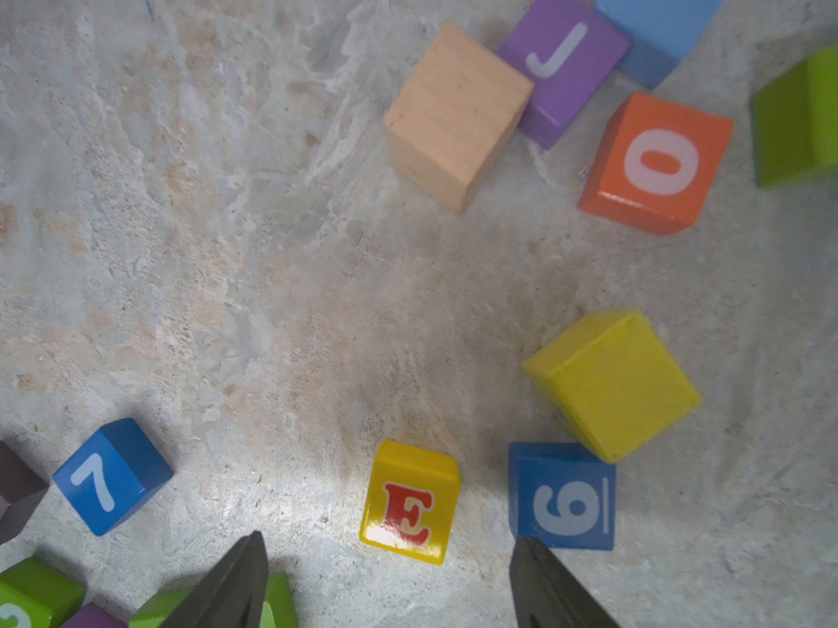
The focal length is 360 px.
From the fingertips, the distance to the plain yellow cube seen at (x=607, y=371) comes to 3.0 inches.
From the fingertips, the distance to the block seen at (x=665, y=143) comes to 5.3 inches.
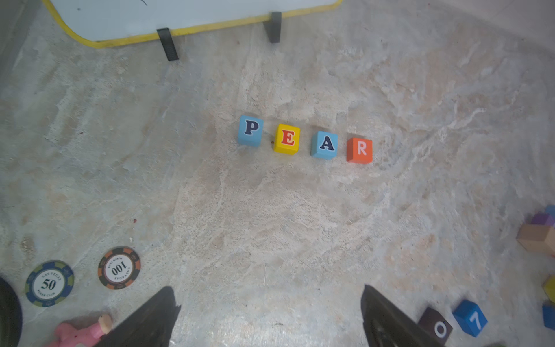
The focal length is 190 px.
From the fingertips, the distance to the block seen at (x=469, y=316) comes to 13.1 inches.
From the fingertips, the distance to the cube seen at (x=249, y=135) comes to 6.8 inches.
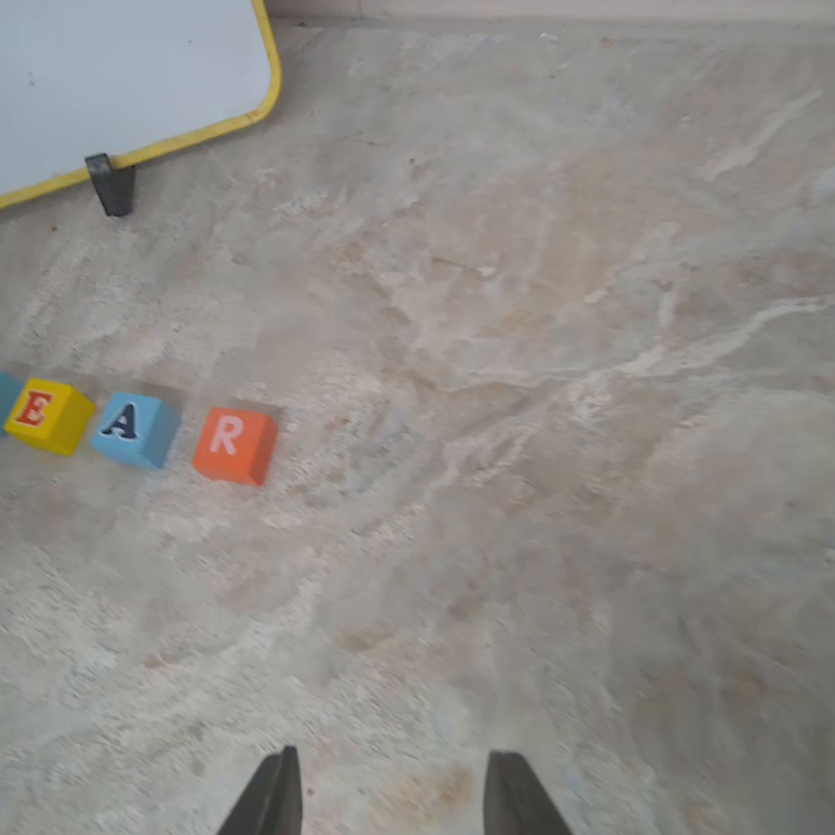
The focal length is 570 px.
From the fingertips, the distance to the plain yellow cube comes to 10.8 inches.
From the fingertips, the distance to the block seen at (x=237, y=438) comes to 7.8 inches.
